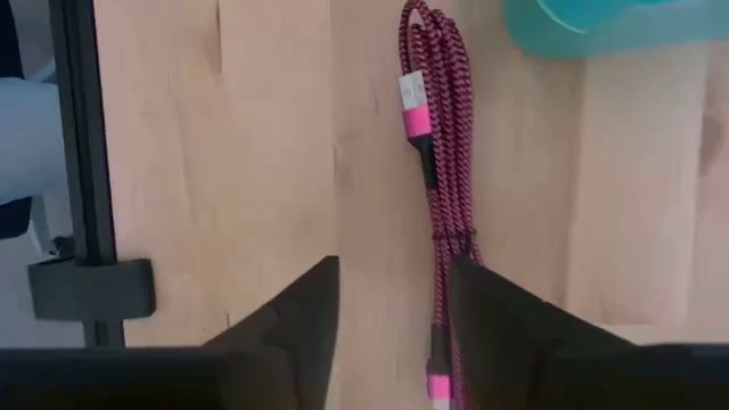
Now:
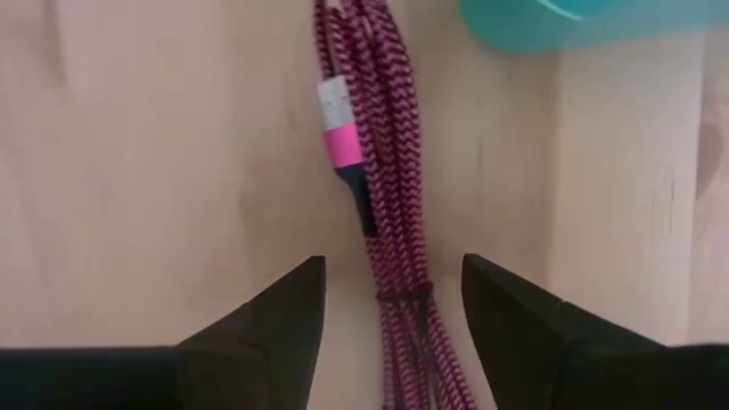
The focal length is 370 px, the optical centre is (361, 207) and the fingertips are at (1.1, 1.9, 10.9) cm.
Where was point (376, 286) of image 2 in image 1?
[433, 227]
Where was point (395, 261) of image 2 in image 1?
[449, 207]
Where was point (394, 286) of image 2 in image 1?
[447, 227]
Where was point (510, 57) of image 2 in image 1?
[546, 62]
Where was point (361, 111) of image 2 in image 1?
[432, 95]
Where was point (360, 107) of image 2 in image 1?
[431, 93]
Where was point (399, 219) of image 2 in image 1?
[454, 175]
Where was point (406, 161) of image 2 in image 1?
[462, 131]
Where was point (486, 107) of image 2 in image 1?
[526, 101]
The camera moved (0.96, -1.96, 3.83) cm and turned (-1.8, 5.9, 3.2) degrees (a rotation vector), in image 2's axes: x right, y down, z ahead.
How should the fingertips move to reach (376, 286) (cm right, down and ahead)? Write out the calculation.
Same point in image 1: (433, 227)
Lens distortion: small
Corrected for the turn = (433, 227) rotated by (1.8, -5.9, -3.2) degrees = (395, 212)
Parallax in y = 212 - 286 = -74 px
Pixels from centre = 212 - 207 = 5 px
Depth = (focal length × move down - pixels from centre × move ahead) / parallax = (370 × (-1.96) - 5 × 3.83) / (-74) = (-725.2 - 19.15) / (-74) = -744.35 / (-74) = 10.1 cm
Right of the camera = (x - centre x) × depth / focal length = (376 - 361) × 10.1 / 370 = 0.4 cm
Down from the camera = (y - centre y) × depth / focal length = (286 - 207) × 10.1 / 370 = 2.2 cm
Offset = (right, down, depth) - fingertips = (0.4, 2.2, 10.1) - (1.1, 1.9, 10.9) = (-0.7, 0.3, -0.8) cm
Would closing now pinch that exact spot? yes
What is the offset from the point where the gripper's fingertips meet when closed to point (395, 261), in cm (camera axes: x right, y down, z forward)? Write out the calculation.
Same point in image 1: (449, 207)
Lens distortion: small
Corrected for the turn = (449, 207) rotated by (1.8, -5.9, -3.2) degrees = (409, 192)
Parallax in y = 192 - 261 = -69 px
Pixels from centre = 192 - 207 = -15 px
Depth = (focal length × move down - pixels from centre × move ahead) / parallax = (370 × (-1.96) - (-15) × 3.83) / (-69) = (-725.2 - (-57.45)) / (-69) = -667.75 / (-69) = 9.7 cm
Right of the camera = (x - centre x) × depth / focal length = (395 - 361) × 9.7 / 370 = 0.9 cm
Down from the camera = (y - centre y) × depth / focal length = (261 - 207) × 9.7 / 370 = 1.4 cm
Offset = (right, down, depth) - fingertips = (0.9, 1.4, 9.7) - (1.1, 1.9, 10.9) = (-0.2, -0.5, -1.2) cm
Would closing now pinch that exact spot? yes
